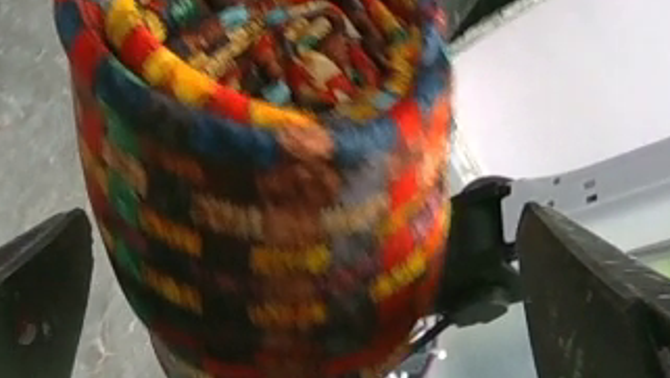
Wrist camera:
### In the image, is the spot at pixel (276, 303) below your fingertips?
Yes.

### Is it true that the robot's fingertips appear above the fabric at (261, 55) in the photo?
No.

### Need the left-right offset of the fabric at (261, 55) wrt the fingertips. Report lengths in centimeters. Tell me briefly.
0.6 cm left to line up with the fabric.

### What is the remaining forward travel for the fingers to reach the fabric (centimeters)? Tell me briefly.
Still 0.8 cm.

